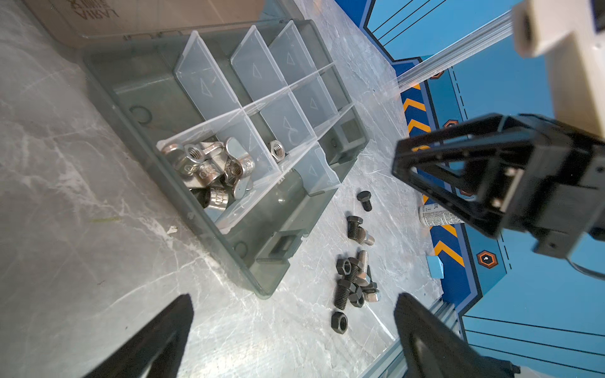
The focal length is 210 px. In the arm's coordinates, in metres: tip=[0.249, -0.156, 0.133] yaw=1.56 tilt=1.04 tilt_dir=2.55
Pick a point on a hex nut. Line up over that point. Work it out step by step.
Hex nut: pixel (339, 318)
Spot straight below the gripper: (192, 288)
Error right in the image ≈ 0.185 m
Error up in the image ≈ -0.044 m
Image right, in the arm's axes = (cos(yaw), sin(yaw)) = (cos(1.56), sin(1.56)) = (0.011, 1.000)
Image up, in the arm's axes = (-sin(yaw), cos(yaw)) = (-1.000, 0.011)
Move = error right × image right + error up × image up = 0.185 × (0.011, 1.000) + (-0.044) × (-1.000, 0.011) = (0.046, 0.185) m
New position = tip + move = (0.249, -0.156) + (0.046, 0.185) = (0.295, 0.029) m
Length of the move = √(0.046² + 0.185²) = 0.191 m
Lined up to begin with (within 0.02 m)? 0.191 ≥ 0.02, so no
